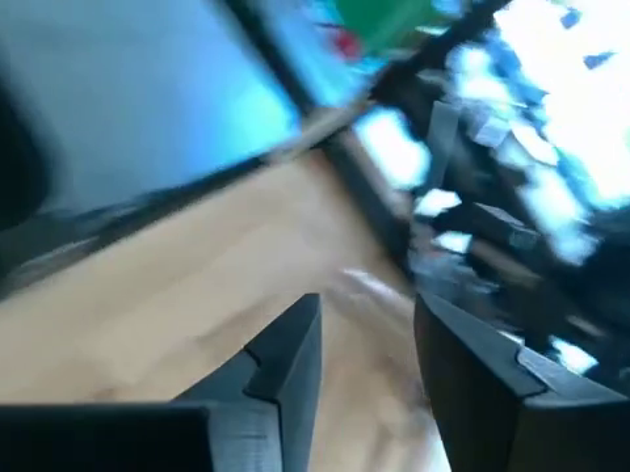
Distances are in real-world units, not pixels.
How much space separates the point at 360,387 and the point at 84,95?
0.40m

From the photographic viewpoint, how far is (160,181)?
39.5 cm

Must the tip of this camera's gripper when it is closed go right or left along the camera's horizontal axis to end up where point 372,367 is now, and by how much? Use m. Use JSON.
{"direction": "right", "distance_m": 0.053}

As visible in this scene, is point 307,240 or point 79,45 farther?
point 307,240

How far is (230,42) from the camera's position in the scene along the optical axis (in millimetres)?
569

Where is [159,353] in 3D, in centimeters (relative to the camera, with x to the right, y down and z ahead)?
(-11.8, 8.9, 32.8)

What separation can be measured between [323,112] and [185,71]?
18.0cm

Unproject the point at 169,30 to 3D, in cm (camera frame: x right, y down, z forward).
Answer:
(-16.6, -23.6, 49.3)

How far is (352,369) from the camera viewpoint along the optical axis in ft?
1.56

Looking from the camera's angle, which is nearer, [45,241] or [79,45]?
[45,241]

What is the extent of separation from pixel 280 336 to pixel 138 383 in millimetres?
272

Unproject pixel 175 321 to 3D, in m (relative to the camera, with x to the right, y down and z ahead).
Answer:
(-0.112, 0.069, 0.348)

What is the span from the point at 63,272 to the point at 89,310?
0.03m

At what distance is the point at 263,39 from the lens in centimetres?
63.3

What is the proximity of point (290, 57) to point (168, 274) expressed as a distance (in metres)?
0.45

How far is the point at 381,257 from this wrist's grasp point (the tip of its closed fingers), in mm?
520

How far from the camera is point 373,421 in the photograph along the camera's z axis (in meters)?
0.46

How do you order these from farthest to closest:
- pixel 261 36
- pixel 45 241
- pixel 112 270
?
1. pixel 261 36
2. pixel 112 270
3. pixel 45 241

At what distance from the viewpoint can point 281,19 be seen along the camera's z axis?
2.307 ft

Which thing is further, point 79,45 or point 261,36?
point 261,36

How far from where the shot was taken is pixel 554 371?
0.209 ft

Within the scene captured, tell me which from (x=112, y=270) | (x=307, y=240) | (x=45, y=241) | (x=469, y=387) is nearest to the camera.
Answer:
(x=469, y=387)

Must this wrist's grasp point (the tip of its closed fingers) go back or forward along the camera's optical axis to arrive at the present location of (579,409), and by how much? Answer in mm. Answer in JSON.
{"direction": "back", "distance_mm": 63}

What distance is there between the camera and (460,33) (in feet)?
1.65

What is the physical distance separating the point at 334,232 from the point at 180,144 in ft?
0.74

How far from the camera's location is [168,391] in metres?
0.32

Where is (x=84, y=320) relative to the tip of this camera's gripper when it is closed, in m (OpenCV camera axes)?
(-0.175, 0.040, 0.192)
